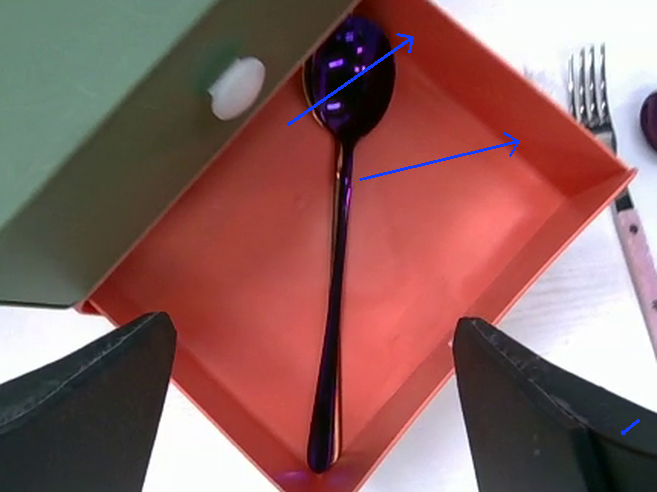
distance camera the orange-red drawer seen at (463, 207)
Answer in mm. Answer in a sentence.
It's 293 mm away.
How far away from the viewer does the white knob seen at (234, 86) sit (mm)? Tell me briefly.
179 mm, roughly.
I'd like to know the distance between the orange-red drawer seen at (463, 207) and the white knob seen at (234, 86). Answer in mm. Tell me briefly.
Roughly 150 mm.
